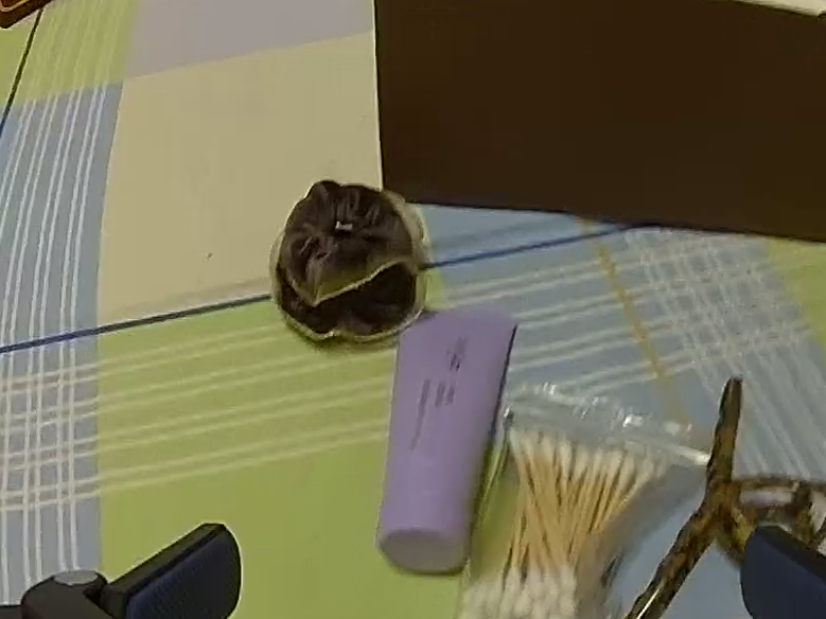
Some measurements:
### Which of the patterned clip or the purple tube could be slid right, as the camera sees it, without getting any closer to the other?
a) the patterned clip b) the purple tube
a)

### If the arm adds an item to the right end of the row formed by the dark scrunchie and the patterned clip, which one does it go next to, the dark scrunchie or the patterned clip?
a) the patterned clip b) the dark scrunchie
a)

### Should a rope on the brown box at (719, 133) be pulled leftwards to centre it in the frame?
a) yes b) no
a)

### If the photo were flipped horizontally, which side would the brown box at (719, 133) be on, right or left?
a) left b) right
a)

